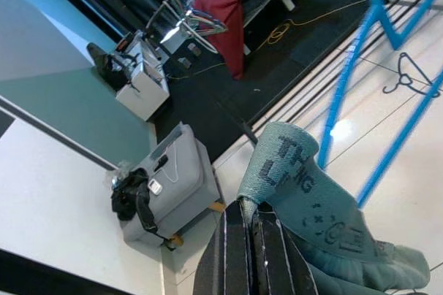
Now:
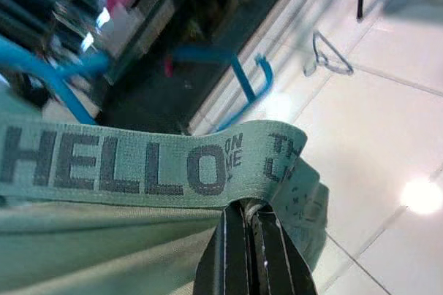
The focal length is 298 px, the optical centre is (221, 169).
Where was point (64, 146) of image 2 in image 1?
moved
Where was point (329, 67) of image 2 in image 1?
[412, 87]
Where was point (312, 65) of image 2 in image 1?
[394, 82]
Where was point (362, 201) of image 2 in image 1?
[429, 225]
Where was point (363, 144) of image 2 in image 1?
[439, 167]
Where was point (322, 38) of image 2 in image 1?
[408, 58]
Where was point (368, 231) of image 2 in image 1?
[432, 255]
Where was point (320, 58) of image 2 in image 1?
[403, 77]
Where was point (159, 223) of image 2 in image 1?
moved
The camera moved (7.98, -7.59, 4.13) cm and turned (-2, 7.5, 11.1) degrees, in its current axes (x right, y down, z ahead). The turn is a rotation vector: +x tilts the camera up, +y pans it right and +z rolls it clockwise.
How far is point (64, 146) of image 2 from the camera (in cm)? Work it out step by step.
Same point in image 1: it moved, so can't triangulate
Estimated depth ~ 13.1 cm
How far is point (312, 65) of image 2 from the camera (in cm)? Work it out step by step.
Same point in image 1: (394, 82)
Lens distortion: small
Corrected for the turn = (394, 82) rotated by (2, -7.5, -11.1) degrees = (328, 50)
Parallax in x = 328 - 312 = 16 px
Pixels from centre = 328 - 221 = 107 px
Depth = (focal length * move right - pixels from centre * move ahead) / parallax = (298 * 7.98 - 107 * 4.13) / 16 = (2378.04 - 441.91) / 16 = 1936.13 / 16 = 121.0 cm
